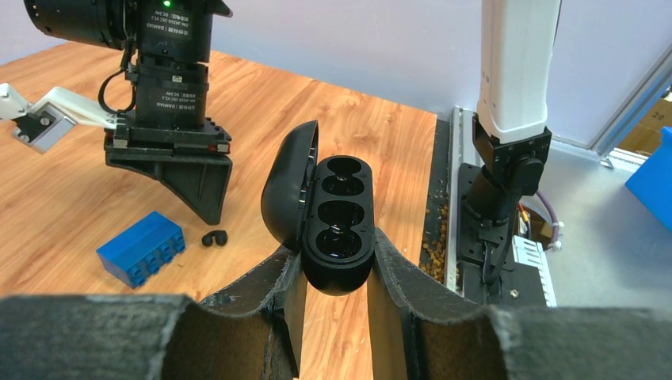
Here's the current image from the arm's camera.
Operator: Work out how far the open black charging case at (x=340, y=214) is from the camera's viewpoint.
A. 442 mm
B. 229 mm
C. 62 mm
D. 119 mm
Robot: D.
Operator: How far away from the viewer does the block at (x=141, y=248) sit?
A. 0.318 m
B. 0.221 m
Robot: A.
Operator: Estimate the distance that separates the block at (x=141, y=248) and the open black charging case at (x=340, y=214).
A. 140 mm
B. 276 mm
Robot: B.
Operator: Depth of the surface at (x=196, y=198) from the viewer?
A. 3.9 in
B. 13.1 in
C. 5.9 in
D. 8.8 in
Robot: B.
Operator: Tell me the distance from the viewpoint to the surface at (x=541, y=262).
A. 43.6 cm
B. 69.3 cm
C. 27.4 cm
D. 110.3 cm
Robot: A.
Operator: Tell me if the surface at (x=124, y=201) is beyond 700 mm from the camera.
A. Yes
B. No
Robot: B.
